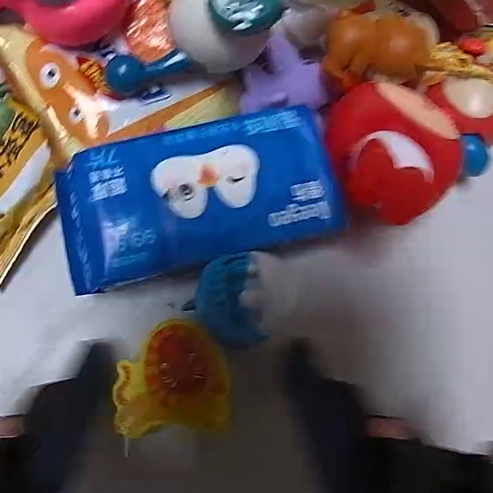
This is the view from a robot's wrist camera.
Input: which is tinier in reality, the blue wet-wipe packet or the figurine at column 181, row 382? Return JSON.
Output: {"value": "figurine"}
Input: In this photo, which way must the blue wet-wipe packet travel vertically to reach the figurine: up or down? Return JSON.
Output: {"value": "down"}
